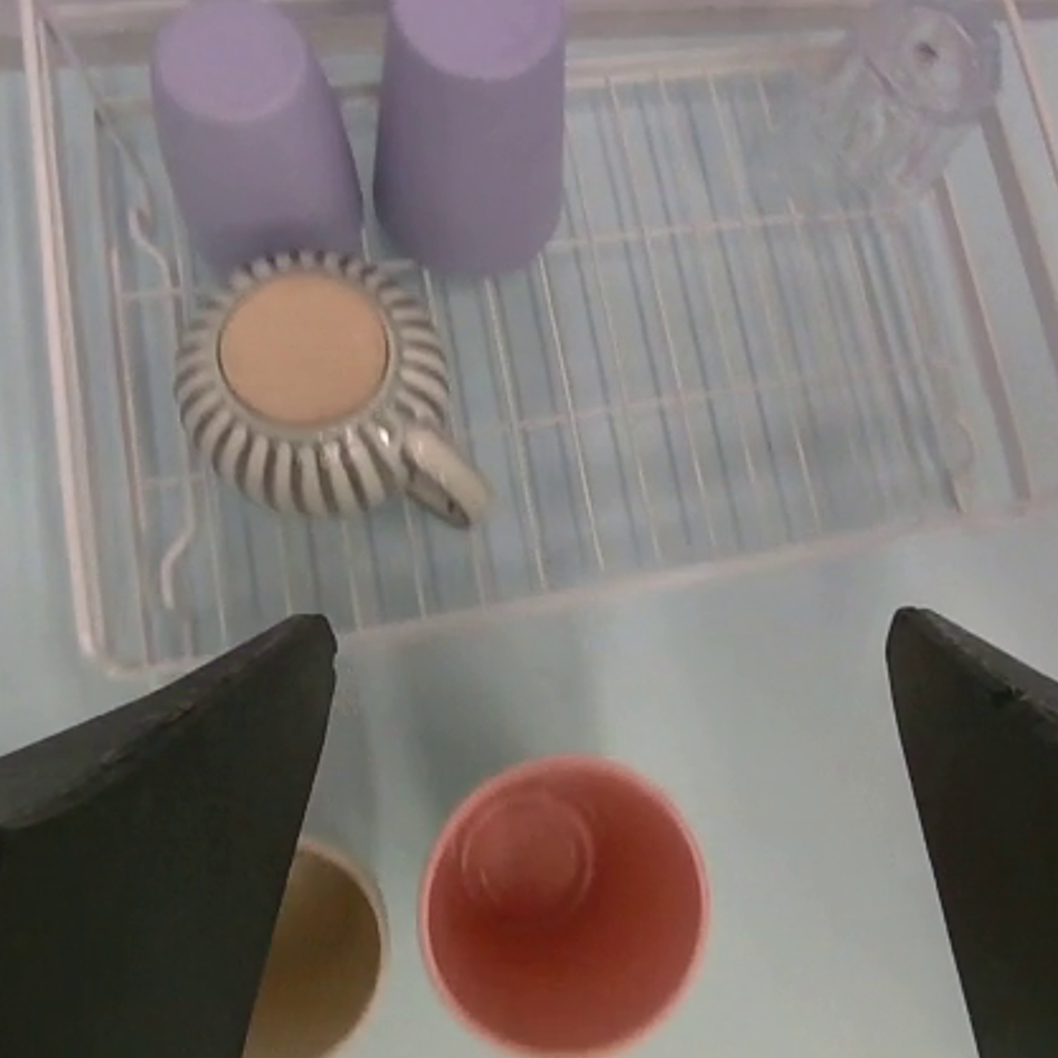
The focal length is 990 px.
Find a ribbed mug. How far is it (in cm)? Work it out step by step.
Position in the image: (308, 374)
Edges: (175, 371), (448, 394)
Size in pixels = √((448 - 175)² + (394 - 371)²) = 274 px
Actual size ≈ 9.7 cm
Depth = focal length × actual size / size in pixels = 990 × 9.7 / 274 = 35.0 cm
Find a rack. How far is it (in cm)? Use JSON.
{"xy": [815, 386], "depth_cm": 52.2}
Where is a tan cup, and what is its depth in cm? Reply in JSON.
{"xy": [320, 995], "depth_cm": 37.9}
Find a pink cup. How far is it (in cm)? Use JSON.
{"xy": [561, 907], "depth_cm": 41.0}
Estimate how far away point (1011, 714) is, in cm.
10.4
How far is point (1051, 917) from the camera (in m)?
0.095
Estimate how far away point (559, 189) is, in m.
0.433
